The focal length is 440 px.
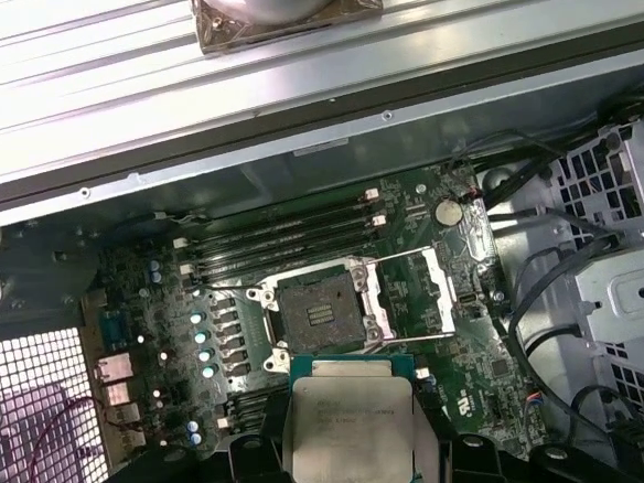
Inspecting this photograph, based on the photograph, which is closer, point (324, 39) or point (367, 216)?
point (367, 216)

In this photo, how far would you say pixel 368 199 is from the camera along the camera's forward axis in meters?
0.323

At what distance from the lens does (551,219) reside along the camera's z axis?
346 mm

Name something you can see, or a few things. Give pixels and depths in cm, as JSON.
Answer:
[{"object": "cpu cover", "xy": [443, 294], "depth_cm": 28.8}]

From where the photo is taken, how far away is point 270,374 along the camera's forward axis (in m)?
0.331

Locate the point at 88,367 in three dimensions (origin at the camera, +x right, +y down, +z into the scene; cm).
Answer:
(-16.1, 8.7, 30.1)

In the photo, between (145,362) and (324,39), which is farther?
(324,39)

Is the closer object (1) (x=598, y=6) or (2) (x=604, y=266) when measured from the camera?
(2) (x=604, y=266)

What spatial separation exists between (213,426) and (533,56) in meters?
0.312

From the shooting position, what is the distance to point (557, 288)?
343mm

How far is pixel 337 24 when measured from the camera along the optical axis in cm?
37.5

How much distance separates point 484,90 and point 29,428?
0.289m

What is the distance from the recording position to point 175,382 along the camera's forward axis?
0.332 meters

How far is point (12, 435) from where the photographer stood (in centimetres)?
22.5

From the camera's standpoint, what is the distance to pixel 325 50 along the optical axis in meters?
0.375

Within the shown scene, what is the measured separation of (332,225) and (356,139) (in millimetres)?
110

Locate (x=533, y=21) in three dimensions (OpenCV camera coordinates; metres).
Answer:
(0.180, -0.188, 0.369)

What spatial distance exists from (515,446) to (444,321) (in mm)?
123
